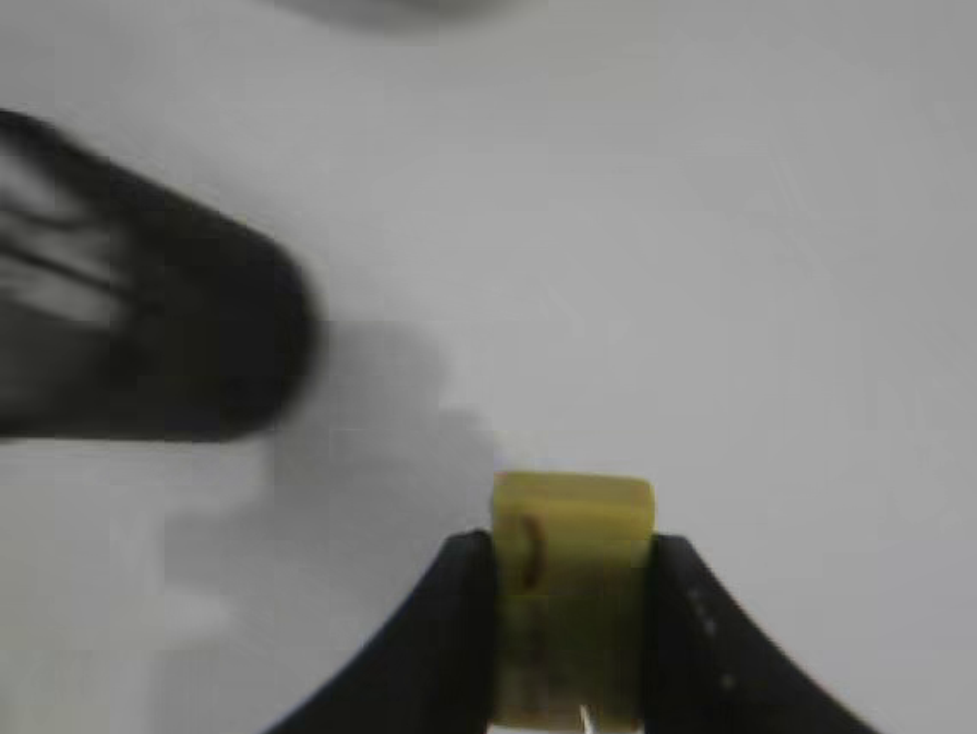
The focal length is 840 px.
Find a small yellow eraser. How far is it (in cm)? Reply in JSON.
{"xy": [573, 532], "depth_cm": 10.4}
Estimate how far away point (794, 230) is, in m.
0.26
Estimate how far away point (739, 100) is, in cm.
26.3
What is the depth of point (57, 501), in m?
0.30
